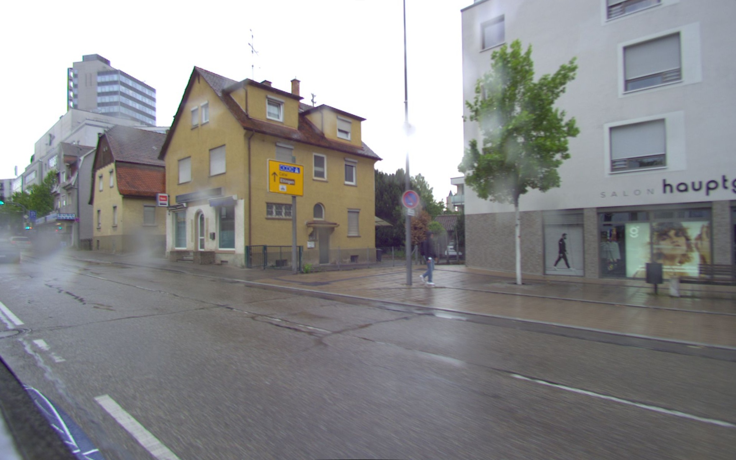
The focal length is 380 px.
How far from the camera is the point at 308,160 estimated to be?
21.8 meters

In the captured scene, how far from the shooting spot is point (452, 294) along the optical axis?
10997 millimetres

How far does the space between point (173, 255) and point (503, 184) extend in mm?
17922

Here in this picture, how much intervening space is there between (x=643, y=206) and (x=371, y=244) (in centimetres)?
1527

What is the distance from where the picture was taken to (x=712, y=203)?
1323 cm

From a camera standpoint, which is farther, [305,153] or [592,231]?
[305,153]

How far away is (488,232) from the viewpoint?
18.4 metres

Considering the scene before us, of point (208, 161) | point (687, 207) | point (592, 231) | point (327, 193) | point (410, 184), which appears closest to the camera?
point (687, 207)

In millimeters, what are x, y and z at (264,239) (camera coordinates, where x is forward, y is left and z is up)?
(19421, 4960, -515)

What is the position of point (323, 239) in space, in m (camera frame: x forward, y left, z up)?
(23.26, 2.34, -0.64)

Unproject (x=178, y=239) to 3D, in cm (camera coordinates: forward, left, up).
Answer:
(2449, 1176, -66)

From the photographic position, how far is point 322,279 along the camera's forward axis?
48.2 ft

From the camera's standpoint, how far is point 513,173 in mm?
13789

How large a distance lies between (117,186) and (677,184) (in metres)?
34.7

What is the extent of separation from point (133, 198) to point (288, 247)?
17490 mm

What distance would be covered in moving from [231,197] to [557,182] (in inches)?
577

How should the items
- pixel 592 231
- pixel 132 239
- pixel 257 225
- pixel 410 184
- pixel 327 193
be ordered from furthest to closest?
pixel 410 184 > pixel 132 239 > pixel 327 193 > pixel 257 225 > pixel 592 231

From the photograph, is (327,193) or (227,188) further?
(327,193)

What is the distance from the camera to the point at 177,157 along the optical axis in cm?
2353

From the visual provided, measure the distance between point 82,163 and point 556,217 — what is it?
1852 inches

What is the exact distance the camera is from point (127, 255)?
3015cm

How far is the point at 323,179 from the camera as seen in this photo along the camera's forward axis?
2338 cm

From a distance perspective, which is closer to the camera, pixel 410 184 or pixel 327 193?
pixel 327 193
